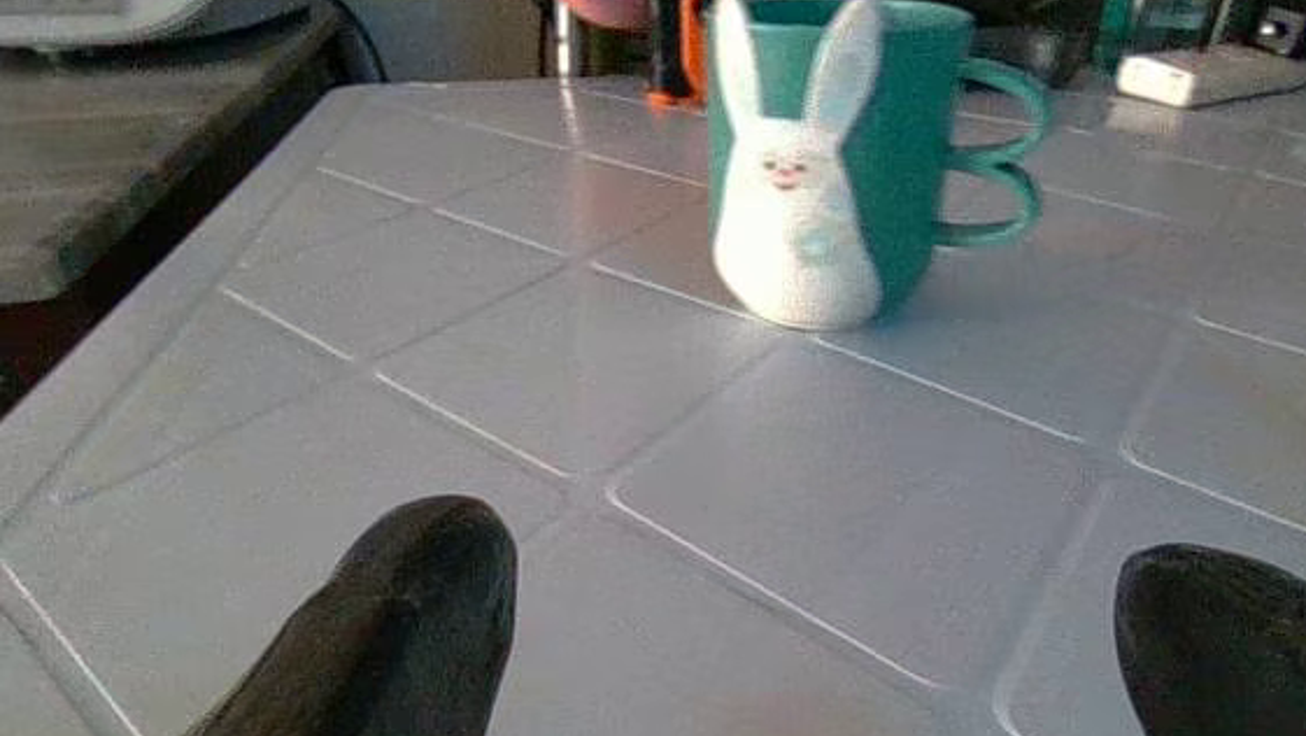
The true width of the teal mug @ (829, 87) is 9.6 cm.
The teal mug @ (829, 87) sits 25.0 cm from the camera.
